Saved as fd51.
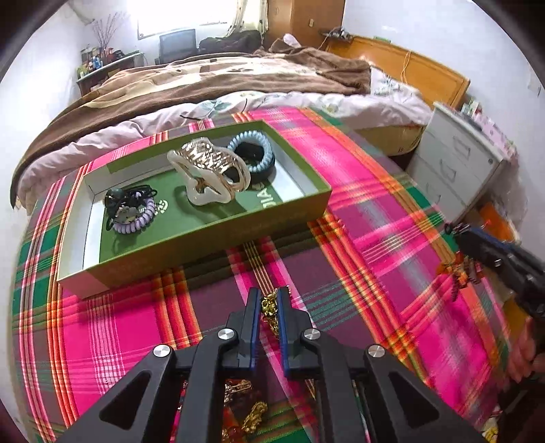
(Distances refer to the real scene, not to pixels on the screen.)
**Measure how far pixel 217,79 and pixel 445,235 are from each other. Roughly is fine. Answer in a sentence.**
A straight line from pixel 217,79 to pixel 445,235 would be 88 cm long.

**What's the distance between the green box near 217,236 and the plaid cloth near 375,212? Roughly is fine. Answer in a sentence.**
The segment joining the green box near 217,236 and the plaid cloth near 375,212 has a length of 16 cm.

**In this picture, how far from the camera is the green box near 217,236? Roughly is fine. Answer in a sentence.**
In camera coordinates, the green box near 217,236 has a depth of 15 cm.

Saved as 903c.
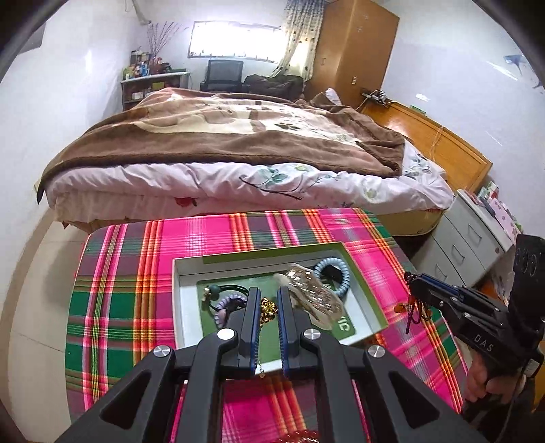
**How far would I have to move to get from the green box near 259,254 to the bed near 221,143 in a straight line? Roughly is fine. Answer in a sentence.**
The estimated distance from the bed near 221,143 to the green box near 259,254 is 56 cm.

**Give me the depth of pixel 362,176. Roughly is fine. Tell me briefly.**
From the lens, pixel 362,176 is about 73 cm away.

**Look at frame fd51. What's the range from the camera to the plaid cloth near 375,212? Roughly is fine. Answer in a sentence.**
The plaid cloth near 375,212 lies at roughly 20 cm from the camera.

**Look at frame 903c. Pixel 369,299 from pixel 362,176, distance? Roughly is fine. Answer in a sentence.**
Measured in 3D, the distance from pixel 369,299 to pixel 362,176 is 62 cm.

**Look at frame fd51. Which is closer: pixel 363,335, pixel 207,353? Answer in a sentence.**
Out of pixel 363,335 and pixel 207,353, closest to the camera is pixel 207,353.

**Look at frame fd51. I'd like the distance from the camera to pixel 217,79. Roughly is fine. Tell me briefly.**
The scene depth at pixel 217,79 is 64 cm.

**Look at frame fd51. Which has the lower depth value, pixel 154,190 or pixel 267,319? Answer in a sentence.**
Weighing pixel 154,190 against pixel 267,319 for camera distance, the nearer is pixel 267,319.

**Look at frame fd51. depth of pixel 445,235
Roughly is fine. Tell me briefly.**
Pixel 445,235 lies at roughly 20 cm from the camera.

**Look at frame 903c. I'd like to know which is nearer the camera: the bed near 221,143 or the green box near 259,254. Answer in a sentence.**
Looking at the bed near 221,143 and the green box near 259,254, what sits nearer the lens is the green box.

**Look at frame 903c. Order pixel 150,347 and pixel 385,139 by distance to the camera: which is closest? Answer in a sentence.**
From the camera's viewpoint, the closer of pixel 150,347 and pixel 385,139 is pixel 150,347.

